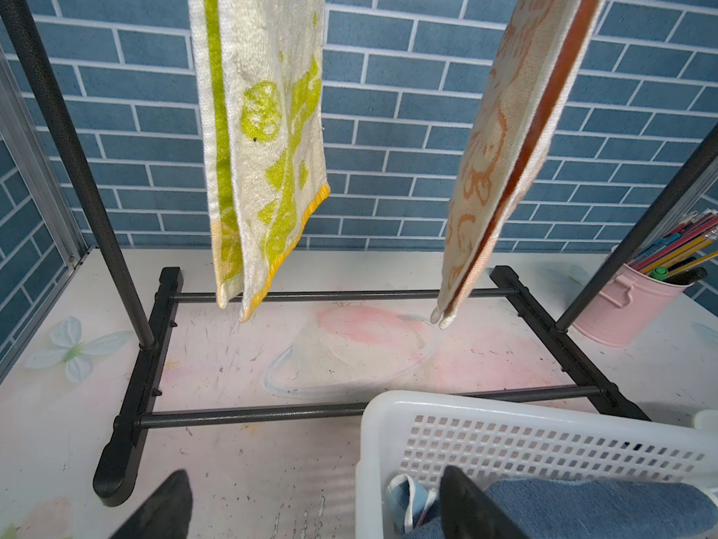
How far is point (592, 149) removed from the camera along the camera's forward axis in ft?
2.150

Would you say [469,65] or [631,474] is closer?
[631,474]

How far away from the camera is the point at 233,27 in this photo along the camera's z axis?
0.527ft

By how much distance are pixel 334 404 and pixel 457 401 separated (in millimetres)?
140

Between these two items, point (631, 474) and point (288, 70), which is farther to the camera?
point (631, 474)

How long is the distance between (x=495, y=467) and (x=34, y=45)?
0.479 metres

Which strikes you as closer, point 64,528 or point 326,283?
point 64,528

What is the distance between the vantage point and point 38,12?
1.155 ft

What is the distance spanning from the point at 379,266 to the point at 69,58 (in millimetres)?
520

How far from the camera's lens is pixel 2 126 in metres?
0.381

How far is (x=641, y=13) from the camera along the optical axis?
545mm

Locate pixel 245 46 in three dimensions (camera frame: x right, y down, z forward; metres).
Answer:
(-0.062, -0.111, 0.170)

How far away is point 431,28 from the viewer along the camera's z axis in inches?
18.84

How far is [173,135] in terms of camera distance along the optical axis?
0.457 metres

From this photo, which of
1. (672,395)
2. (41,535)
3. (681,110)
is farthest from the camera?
(681,110)

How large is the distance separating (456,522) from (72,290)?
0.572 m

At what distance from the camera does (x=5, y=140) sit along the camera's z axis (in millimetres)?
391

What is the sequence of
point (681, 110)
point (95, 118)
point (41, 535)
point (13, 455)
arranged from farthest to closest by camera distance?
point (681, 110), point (95, 118), point (13, 455), point (41, 535)

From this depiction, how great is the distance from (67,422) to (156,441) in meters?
0.100

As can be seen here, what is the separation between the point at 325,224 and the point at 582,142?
47.5 cm

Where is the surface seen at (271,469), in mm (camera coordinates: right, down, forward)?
(-87, 185, 293)

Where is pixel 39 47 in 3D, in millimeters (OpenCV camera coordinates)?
(-217, -142, 196)

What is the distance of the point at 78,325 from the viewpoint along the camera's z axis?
37.4cm
